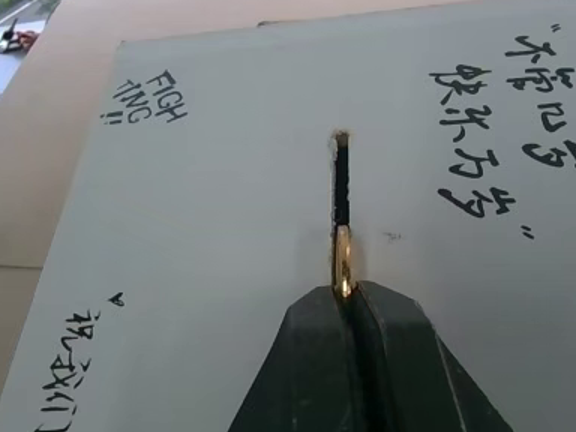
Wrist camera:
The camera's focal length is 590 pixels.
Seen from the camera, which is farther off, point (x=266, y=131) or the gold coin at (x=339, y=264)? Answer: point (x=266, y=131)
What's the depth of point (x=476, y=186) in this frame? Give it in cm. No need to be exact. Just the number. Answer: 12
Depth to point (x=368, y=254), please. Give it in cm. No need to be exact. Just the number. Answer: 11
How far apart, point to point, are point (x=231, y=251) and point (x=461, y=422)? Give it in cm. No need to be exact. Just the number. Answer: 7
